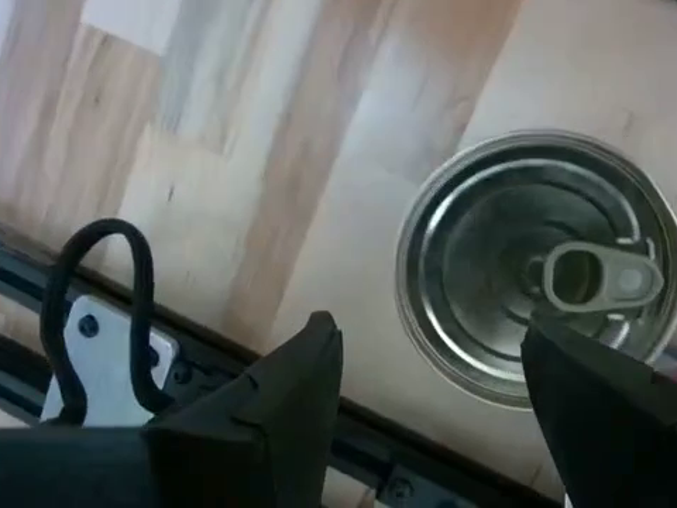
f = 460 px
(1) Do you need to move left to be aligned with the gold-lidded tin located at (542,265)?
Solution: no
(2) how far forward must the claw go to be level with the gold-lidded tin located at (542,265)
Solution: ~48 mm
